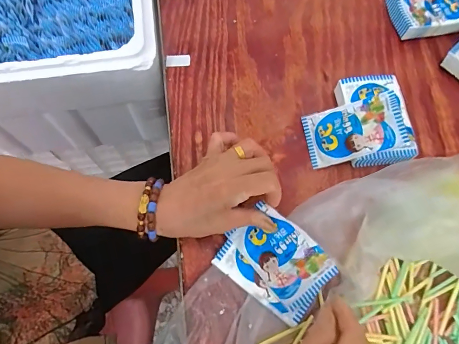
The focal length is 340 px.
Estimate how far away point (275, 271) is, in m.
0.348
